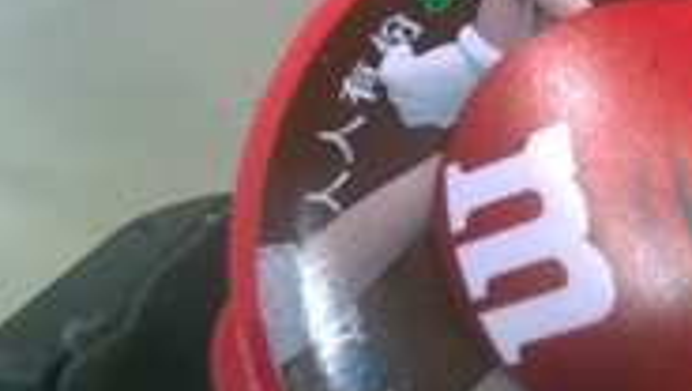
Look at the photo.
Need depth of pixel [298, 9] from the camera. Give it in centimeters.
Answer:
It's 9.4 cm away.
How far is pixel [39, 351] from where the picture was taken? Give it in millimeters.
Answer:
About 69 mm.
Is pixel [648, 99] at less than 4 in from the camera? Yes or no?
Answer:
yes
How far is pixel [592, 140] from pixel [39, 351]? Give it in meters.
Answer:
The distance is about 0.045 m.
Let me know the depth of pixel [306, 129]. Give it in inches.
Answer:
Estimated at 2.5 in.
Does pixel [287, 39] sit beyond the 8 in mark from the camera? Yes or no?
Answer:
no
